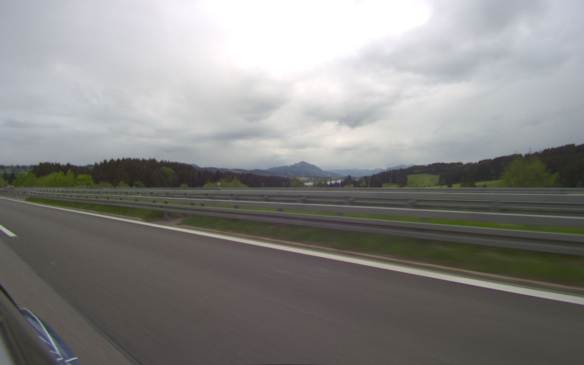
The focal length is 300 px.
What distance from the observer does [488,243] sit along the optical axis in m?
5.13

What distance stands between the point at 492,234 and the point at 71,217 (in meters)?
18.2

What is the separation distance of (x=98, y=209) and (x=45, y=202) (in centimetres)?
1375

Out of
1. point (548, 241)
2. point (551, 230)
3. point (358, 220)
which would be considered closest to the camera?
point (548, 241)

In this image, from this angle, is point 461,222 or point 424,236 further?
point 461,222

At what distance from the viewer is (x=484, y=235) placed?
5.23 meters

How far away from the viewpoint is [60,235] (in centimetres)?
963

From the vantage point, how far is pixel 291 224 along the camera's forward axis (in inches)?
316

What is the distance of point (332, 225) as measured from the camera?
23.7 feet

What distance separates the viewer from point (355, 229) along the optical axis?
6.77 meters

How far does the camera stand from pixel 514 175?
2340cm

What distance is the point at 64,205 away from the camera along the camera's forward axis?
22.7m

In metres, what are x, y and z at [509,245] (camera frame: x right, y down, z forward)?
(3.60, 1.02, 4.93)

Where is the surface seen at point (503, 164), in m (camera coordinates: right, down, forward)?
(17.24, -1.31, 24.22)

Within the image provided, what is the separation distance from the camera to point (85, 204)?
20632 mm

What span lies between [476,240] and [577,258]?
4.62 feet

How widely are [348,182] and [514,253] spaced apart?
2858 centimetres

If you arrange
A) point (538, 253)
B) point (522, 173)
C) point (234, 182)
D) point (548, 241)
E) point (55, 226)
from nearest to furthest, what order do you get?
1. point (548, 241)
2. point (538, 253)
3. point (55, 226)
4. point (522, 173)
5. point (234, 182)

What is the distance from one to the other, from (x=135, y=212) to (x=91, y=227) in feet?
10.6

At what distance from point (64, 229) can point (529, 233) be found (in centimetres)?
1371

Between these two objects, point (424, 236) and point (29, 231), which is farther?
point (29, 231)

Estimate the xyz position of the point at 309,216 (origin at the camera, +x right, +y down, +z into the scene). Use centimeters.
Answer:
(59, 92, 828)

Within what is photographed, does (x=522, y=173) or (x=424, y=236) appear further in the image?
(x=522, y=173)
